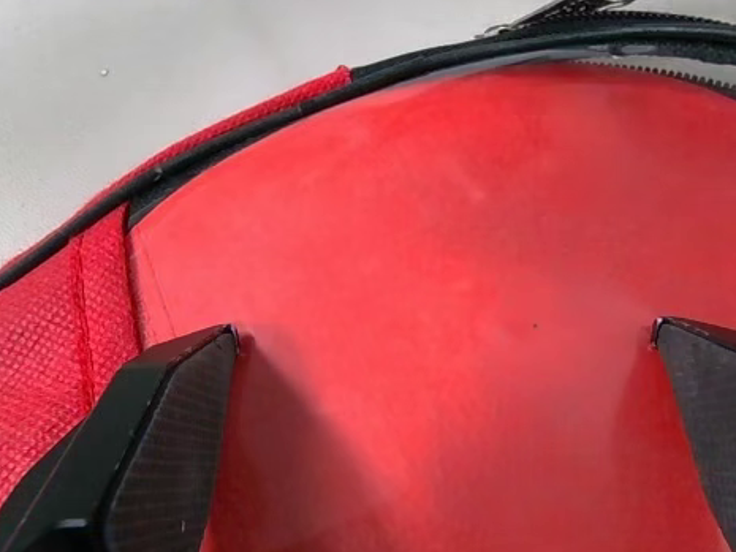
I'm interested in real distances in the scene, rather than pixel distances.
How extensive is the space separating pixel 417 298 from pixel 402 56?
0.168 feet

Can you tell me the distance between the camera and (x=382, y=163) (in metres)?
0.115

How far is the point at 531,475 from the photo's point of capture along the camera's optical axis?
92mm

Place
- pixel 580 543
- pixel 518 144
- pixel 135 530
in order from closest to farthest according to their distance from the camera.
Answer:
pixel 135 530, pixel 580 543, pixel 518 144

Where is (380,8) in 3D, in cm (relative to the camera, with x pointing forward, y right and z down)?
(16.5, 0.3, -7.0)

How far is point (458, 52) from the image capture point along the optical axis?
0.400 ft

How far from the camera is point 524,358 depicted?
0.099 meters

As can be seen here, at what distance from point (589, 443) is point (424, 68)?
0.250ft

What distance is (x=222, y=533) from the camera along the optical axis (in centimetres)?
9.2

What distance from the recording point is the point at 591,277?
0.341 ft

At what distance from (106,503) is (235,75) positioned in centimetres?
12.5

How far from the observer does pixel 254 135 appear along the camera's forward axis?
12.5 cm

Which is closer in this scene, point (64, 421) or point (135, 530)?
point (135, 530)

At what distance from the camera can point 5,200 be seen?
0.490 ft

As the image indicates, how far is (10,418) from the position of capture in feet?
0.324

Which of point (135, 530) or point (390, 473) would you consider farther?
point (390, 473)

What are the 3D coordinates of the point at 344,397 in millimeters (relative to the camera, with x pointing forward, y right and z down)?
(100, -4, 20)

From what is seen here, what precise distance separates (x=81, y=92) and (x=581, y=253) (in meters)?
0.130

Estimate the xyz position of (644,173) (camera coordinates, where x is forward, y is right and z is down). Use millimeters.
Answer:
(110, 50, -18)

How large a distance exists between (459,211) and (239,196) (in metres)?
0.040

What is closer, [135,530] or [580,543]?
[135,530]

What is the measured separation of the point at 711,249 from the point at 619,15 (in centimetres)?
5.0

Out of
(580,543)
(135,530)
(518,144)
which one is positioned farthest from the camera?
(518,144)
